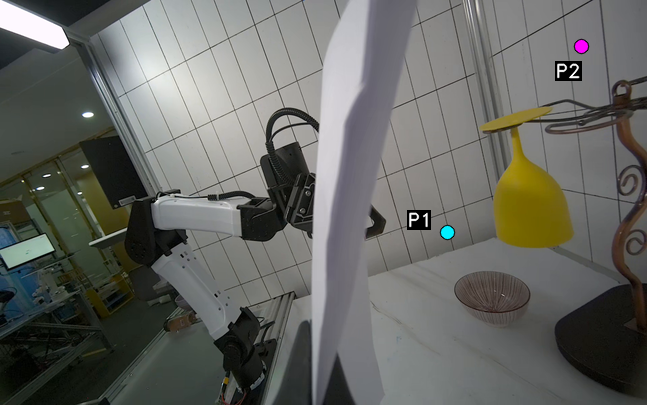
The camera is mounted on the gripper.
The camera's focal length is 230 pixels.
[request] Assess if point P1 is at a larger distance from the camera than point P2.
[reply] Yes
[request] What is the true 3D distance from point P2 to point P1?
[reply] Approx. 0.475 m
